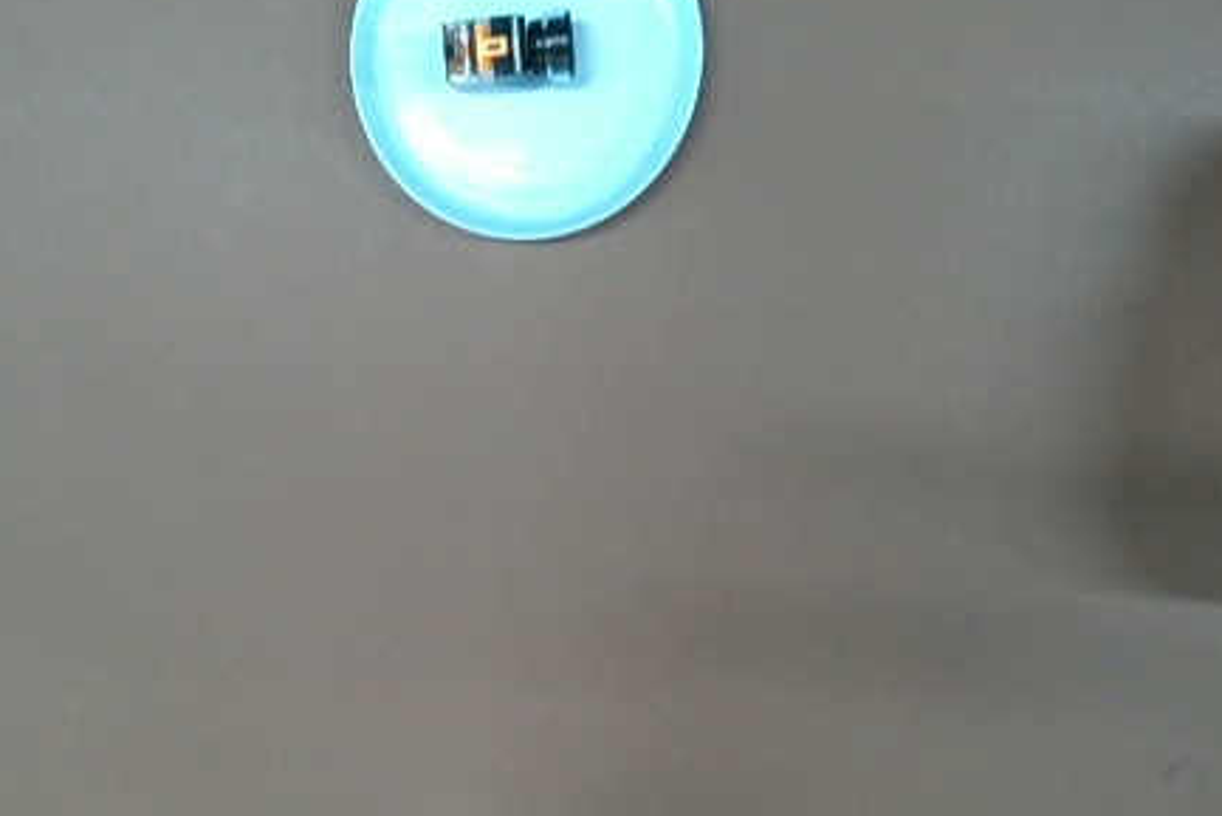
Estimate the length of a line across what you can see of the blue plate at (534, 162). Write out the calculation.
Actual span ≈ 18.5 cm
Opposite edges: (351, 52), (701, 52)
Apparent span = 701 − 351 = 350 px
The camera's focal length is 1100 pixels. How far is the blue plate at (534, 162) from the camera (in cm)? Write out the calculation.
Distance from the camera = focal length × actual span / apparent span = 1100 × 18.5 / 350 = 58.1 cm
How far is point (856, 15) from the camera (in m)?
0.570
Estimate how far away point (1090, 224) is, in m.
0.580
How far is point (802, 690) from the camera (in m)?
0.650
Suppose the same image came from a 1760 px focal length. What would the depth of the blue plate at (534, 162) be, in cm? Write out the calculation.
Distance from the camera = focal length × actual span / apparent span = 1760 × 18.5 / 350 = 93.0 cm
